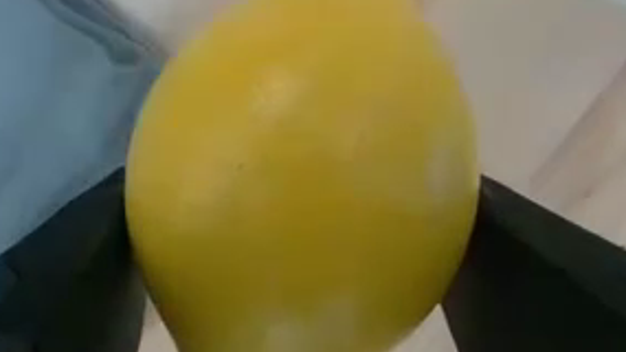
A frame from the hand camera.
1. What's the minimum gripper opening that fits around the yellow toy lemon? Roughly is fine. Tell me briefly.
0.04 m or so.
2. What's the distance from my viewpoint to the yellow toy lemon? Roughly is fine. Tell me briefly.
Around 0.07 m.
